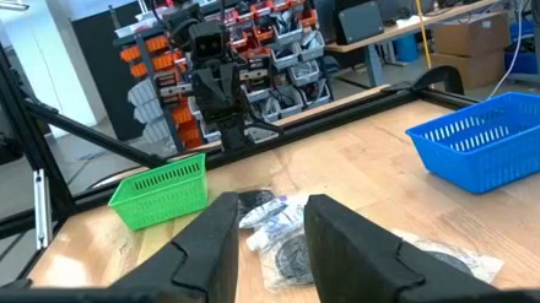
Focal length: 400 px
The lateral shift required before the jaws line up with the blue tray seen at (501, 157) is 26.2 cm to the right.
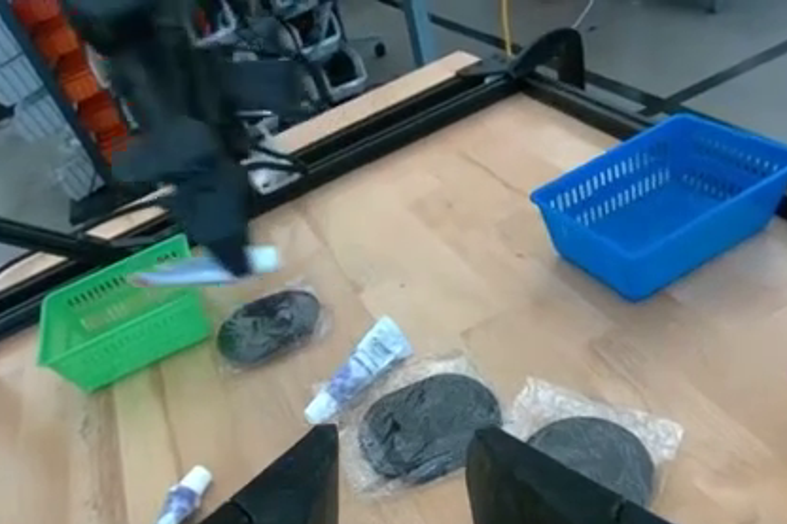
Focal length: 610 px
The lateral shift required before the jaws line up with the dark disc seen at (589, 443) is 13.9 cm to the right.
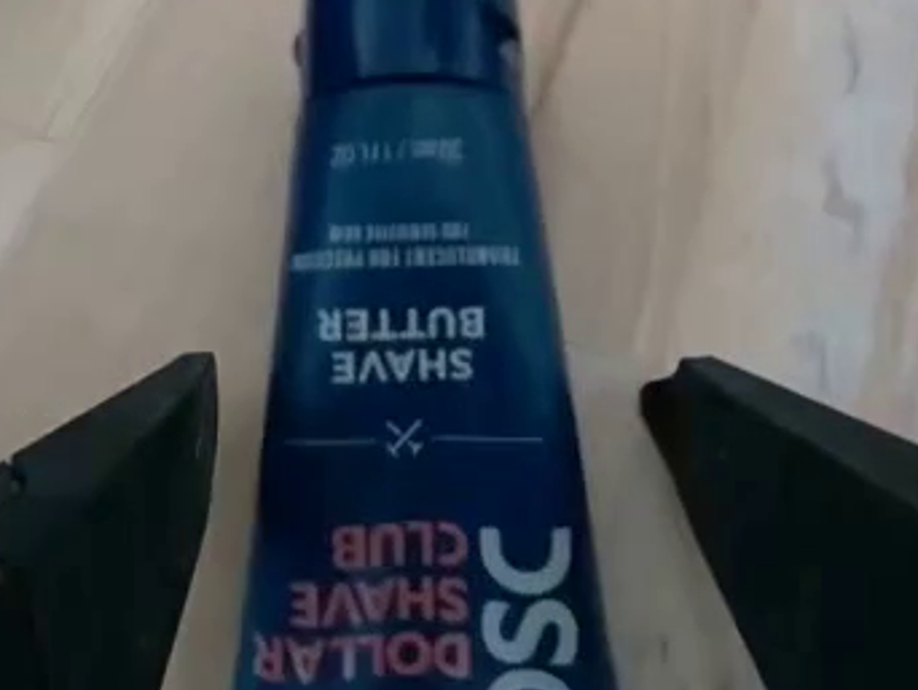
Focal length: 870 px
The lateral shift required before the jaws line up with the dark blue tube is 0.4 cm to the left.
